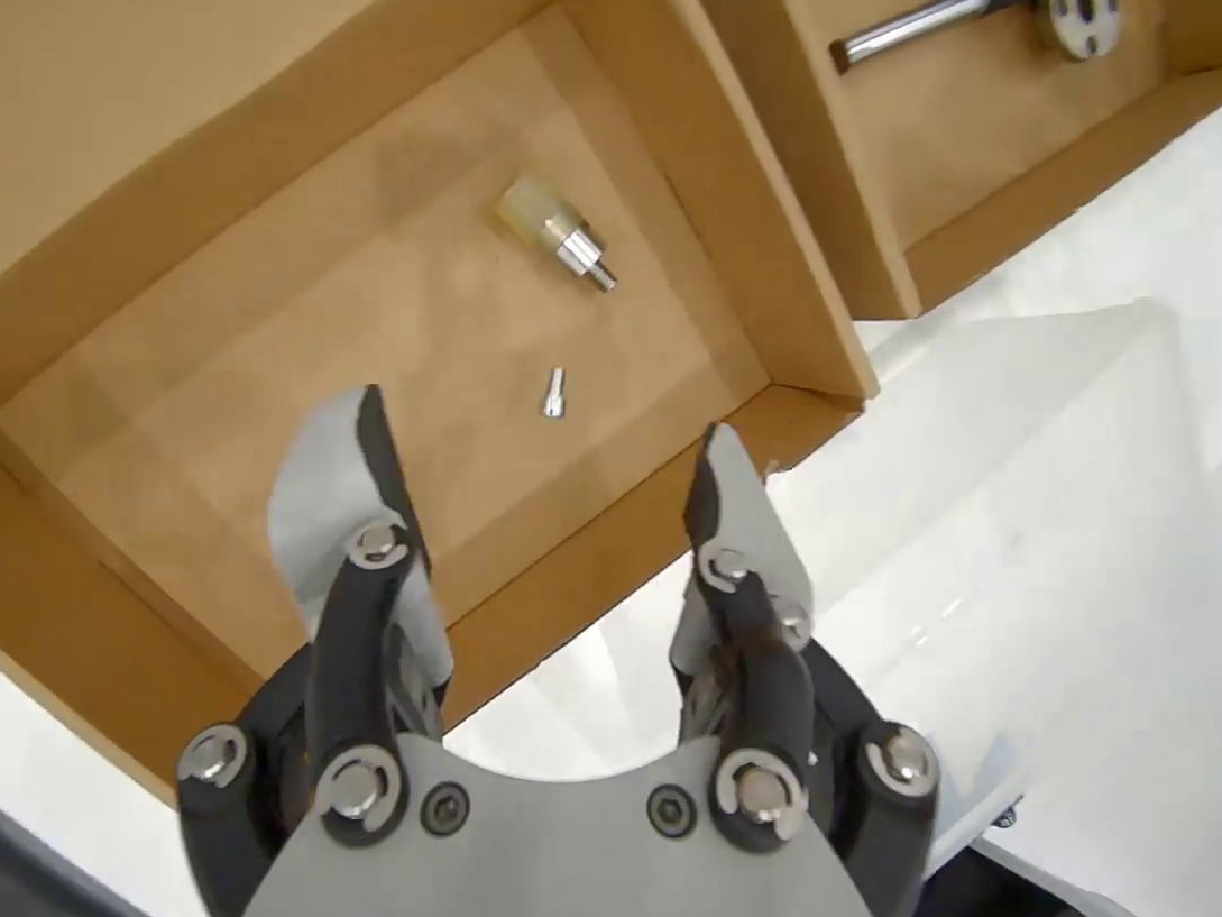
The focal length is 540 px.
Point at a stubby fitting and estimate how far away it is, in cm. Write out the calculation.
Position in the image: (552, 237)
Opposite edges: (506, 189), (616, 282)
Size in the image = √((616 − 506)² + (282 − 189)²) = 144 px
Physical size ≈ 6.1 cm
Distance from the camera = focal length × physical size / size in the image = 540 × 6.1 / 144 = 22.9 cm
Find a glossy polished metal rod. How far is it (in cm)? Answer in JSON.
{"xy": [906, 31], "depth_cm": 24.0}
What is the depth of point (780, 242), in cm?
20.8
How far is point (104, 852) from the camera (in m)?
0.248
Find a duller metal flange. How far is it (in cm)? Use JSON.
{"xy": [1063, 31], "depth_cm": 25.2}
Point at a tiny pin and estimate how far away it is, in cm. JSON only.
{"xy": [552, 390], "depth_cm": 25.3}
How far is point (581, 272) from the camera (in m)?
0.233
